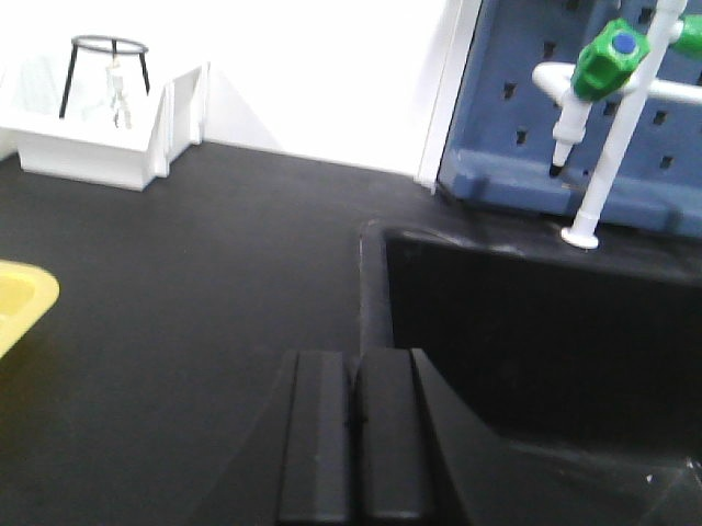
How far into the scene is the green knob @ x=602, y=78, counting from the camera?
around 40.6 centimeters
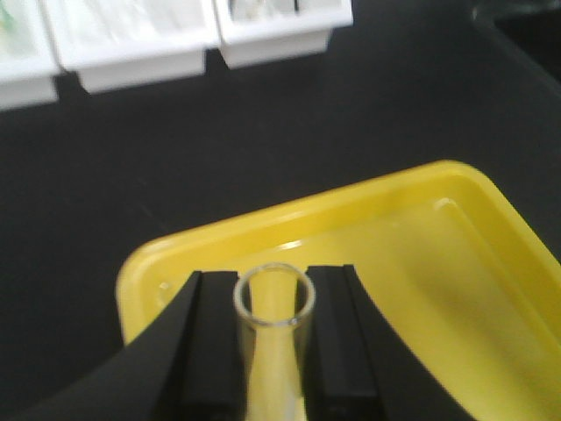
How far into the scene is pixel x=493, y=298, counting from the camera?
around 37.0 centimeters
